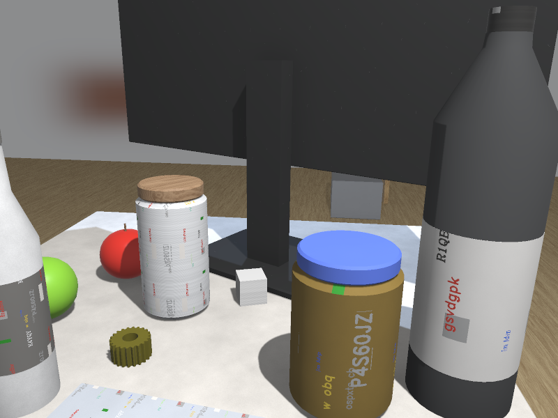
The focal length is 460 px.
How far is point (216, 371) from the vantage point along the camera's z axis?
16.72 inches

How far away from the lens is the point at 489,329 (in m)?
0.34

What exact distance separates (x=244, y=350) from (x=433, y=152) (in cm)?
26.2

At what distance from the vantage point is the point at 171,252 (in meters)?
0.48

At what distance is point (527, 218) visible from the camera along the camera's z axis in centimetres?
31.7

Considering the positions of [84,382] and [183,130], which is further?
[183,130]

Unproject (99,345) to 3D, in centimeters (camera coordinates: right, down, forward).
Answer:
(-18.1, 13.7, 46.3)

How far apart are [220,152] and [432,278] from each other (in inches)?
15.97

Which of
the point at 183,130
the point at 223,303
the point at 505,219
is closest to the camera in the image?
the point at 505,219

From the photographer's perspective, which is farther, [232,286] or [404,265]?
[404,265]

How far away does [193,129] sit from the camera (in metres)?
0.70

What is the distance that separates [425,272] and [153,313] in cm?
29.9

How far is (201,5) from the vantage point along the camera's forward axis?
636 millimetres

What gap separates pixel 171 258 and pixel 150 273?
32mm

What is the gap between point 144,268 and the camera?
501 millimetres

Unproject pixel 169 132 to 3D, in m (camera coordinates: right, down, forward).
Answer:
(-0.175, -0.122, 0.731)

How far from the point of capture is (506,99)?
0.30 metres
